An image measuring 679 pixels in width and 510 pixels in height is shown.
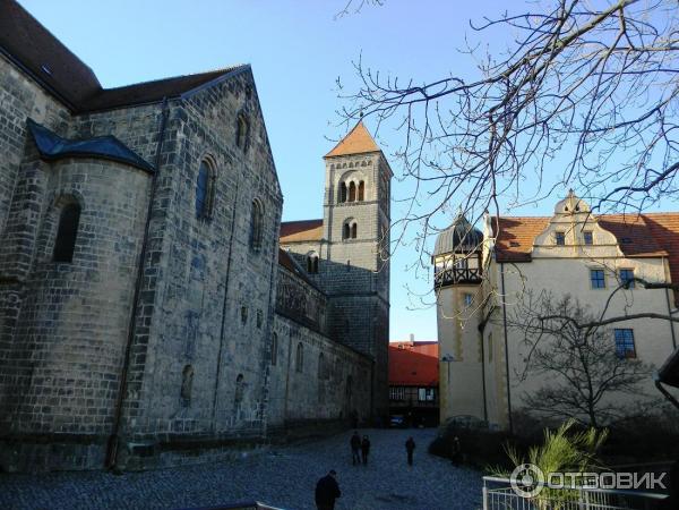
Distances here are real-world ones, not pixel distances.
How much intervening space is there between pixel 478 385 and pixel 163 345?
19.9 metres

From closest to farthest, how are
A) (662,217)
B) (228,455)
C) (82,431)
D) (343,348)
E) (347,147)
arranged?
1. (82,431)
2. (228,455)
3. (662,217)
4. (343,348)
5. (347,147)

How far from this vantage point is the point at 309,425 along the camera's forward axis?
30.7 m

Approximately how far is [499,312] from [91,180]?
17.8 metres

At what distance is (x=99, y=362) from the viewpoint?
14305 mm

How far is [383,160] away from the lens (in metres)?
50.4

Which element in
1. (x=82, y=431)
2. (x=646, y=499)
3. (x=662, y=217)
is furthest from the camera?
(x=662, y=217)

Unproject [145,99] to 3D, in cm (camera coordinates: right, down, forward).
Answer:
(-637, -511, 1800)

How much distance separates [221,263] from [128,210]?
4.02 m

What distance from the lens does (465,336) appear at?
103 feet

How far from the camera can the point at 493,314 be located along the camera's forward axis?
2566 centimetres

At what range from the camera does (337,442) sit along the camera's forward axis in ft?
96.0

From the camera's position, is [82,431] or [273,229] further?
[273,229]

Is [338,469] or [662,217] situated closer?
[338,469]

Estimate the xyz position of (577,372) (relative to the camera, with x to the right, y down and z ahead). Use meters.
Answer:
(9.90, 4.87, 22.77)

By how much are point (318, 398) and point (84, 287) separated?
20.3 metres

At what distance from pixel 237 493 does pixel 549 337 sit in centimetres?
1539

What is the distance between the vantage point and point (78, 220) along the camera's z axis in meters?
15.4

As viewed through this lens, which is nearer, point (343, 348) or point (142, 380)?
point (142, 380)

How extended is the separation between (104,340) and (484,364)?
69.0ft

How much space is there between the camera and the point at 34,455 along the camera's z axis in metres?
13.0

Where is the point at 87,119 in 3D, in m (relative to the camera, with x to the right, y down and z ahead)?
(-8.19, -4.40, 17.83)

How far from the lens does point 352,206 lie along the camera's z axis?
4891 centimetres
